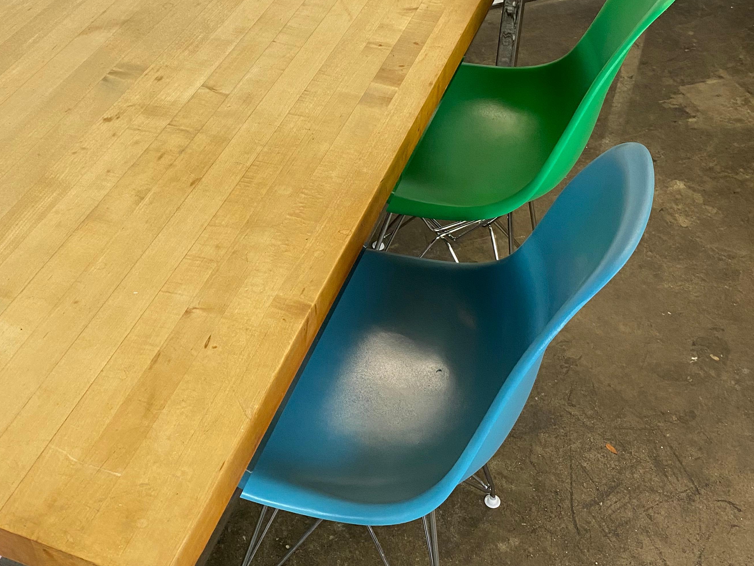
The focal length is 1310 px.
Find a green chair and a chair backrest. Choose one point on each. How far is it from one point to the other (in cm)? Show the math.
Green chair: at (525, 117), depth: about 241.5 cm
Chair backrest: at (563, 275), depth: about 176.8 cm
Gap across the image: about 26.8 cm
Depth gap = 241.5 - 176.8 = 64.7 cm
Total distance = sqrt(gap across the image^2 + depth gap^2) = sqrt(26.8^2 + 64.7^2) = 70.0 cm
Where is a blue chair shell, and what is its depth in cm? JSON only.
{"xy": [440, 359], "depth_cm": 193.2}
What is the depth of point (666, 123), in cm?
313.2
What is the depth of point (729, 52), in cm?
339.1
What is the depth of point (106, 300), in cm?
162.5
